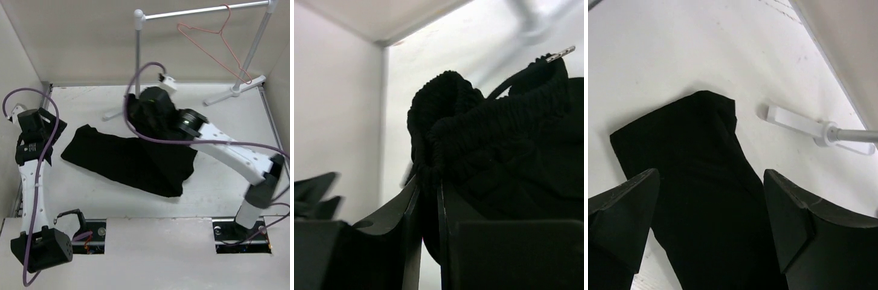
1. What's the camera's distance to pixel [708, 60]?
around 15.5 in
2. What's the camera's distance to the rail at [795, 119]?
around 18.8 in
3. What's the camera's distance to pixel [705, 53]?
around 15.3 in
